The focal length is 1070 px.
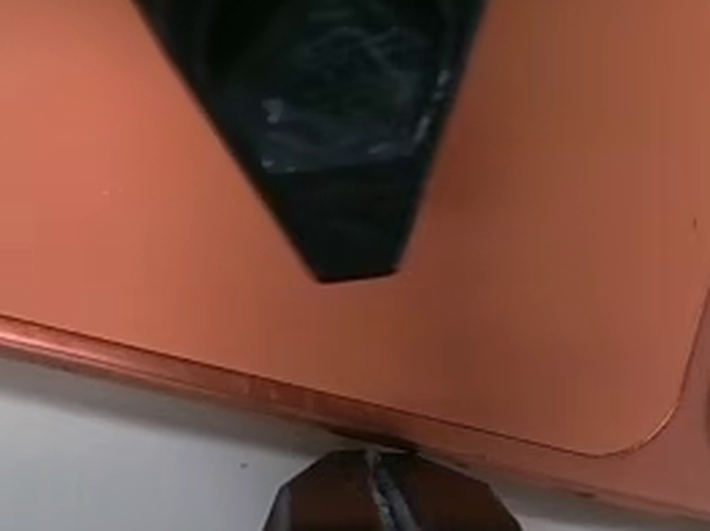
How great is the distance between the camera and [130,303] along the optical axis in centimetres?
8.8

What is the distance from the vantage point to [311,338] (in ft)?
0.299

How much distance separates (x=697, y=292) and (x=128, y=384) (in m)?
0.053

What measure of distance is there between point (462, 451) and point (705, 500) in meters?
0.026

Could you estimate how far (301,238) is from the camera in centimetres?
7.2

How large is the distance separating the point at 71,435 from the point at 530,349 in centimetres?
4.2

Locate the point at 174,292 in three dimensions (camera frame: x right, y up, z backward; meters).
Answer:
(-0.015, -0.002, -0.089)

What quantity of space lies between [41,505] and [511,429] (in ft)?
0.141

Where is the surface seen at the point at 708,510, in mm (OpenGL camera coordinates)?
(34, -24, -102)

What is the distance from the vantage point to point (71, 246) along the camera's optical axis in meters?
0.087

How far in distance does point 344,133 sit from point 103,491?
0.044 metres

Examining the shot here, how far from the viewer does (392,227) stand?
73 mm

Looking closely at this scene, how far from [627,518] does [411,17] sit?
0.203 feet

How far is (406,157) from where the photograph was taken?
6.9 centimetres

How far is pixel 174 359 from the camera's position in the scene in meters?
0.089

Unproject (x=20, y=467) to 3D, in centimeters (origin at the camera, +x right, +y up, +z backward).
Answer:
(-3.0, -1.8, -9.3)

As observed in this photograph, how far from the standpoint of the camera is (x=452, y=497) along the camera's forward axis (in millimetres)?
77

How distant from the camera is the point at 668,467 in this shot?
0.101m
